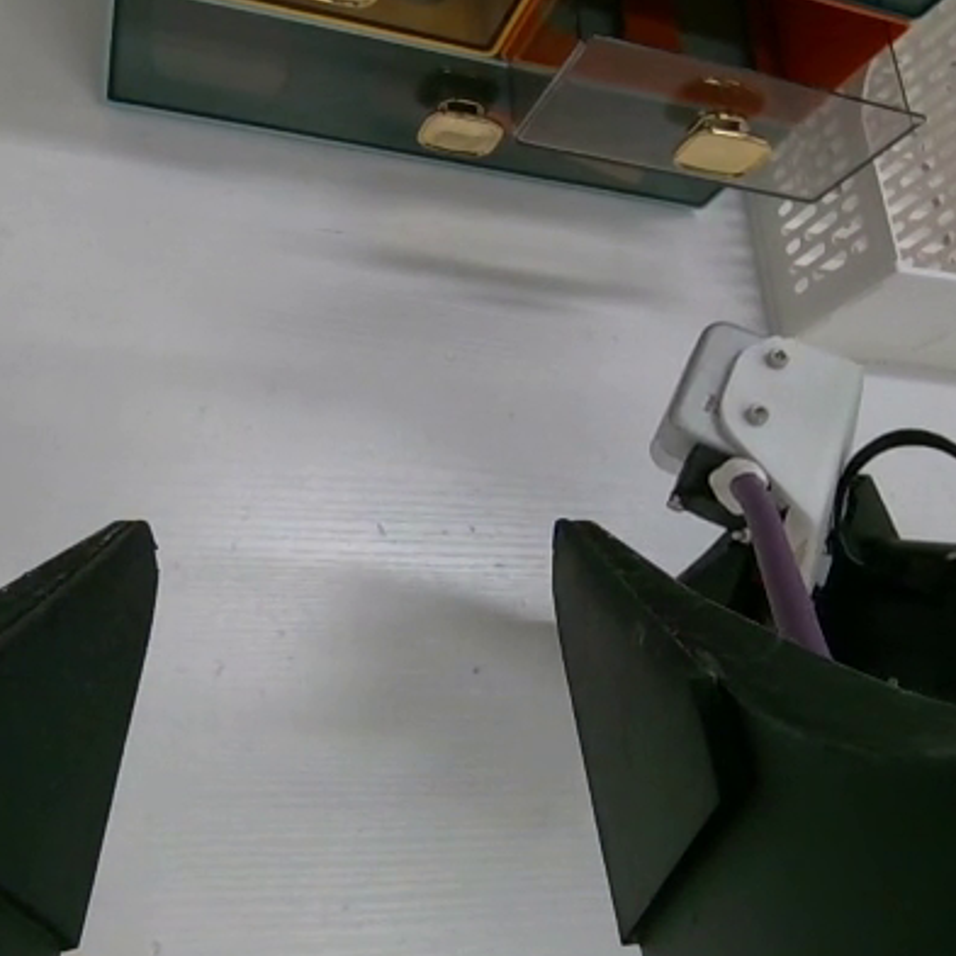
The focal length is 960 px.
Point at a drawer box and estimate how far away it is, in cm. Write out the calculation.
Location: (699, 71)
Edges: (515, 31), (917, 126)
Size in the image = sqrt((917 - 515)^2 + (126 - 31)^2) = 413 px
Physical size: about 17.3 cm
Depth = focal length * physical size / size in the image = 960 * 17.3 / 413 = 40.2 cm
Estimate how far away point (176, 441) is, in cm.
40.3
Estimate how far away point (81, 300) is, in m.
0.411
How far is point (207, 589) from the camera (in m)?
0.387
